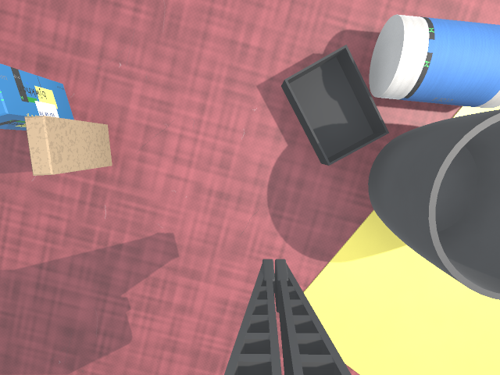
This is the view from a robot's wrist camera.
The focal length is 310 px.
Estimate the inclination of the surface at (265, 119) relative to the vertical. 90°.
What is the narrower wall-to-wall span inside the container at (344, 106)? 0.04 m.
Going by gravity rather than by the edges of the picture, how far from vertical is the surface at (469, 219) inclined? 8°.
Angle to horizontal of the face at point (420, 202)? 90°.
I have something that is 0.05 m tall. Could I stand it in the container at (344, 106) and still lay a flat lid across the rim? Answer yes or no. No.
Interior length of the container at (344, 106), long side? 0.06 m.
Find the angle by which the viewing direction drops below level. 82°.
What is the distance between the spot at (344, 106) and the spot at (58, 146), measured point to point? 0.20 m.
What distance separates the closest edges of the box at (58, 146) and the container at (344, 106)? 0.14 m.
